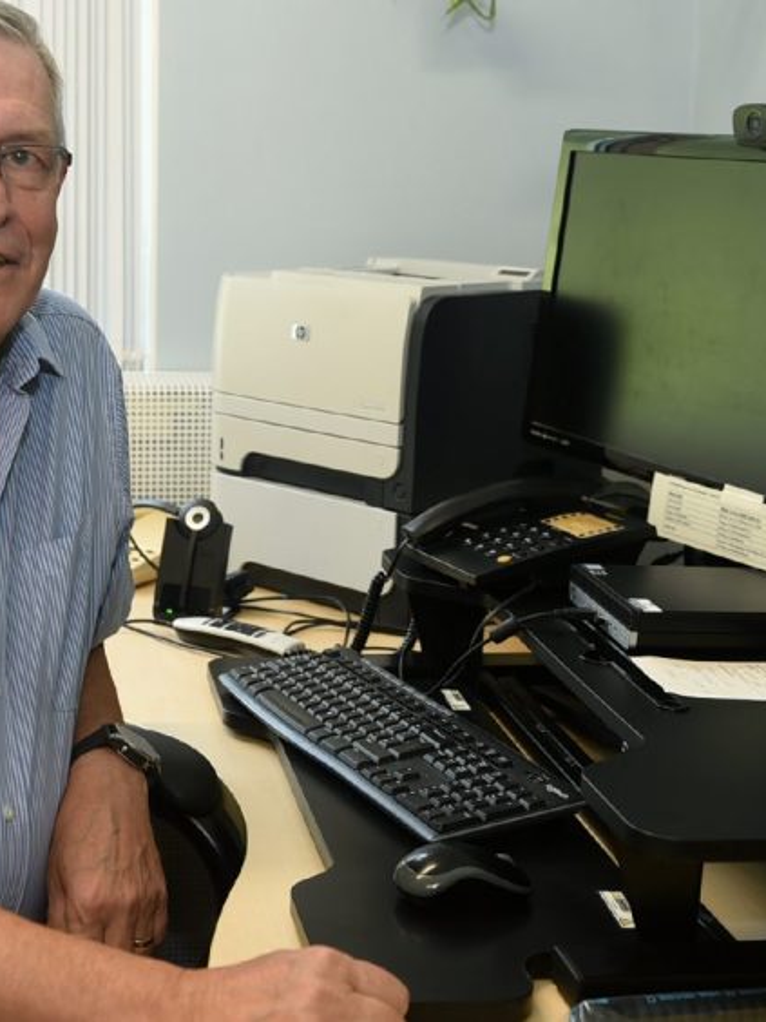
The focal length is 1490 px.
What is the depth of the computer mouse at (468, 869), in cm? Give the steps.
Edges: (391, 879), (525, 873)
Real size across the line of sight ≈ 9.8 cm
Apparent size = √((525 − 391)² + (879 − 873)²) = 134 px
Distance from the camera = focal length × real size ÷ apparent size = 1490 × 9.8 ÷ 134 = 109.0 cm
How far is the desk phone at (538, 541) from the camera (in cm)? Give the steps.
Edges: (395, 558), (648, 500)
Real size across the line of sight ≈ 28.7 cm
Apparent size = √((648 − 395)² + (558 − 500)²) = 260 px
Distance from the camera = focal length × real size ÷ apparent size = 1490 × 28.7 ÷ 260 = 164.5 cm
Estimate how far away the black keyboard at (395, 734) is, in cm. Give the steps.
Edges: (213, 672), (579, 804)
Real size across the line of sight ≈ 34.7 cm
Apparent size = √((579 − 213)² + (804 − 672)²) = 389 px
Distance from the camera = focal length × real size ÷ apparent size = 1490 × 34.7 ÷ 389 = 132.9 cm
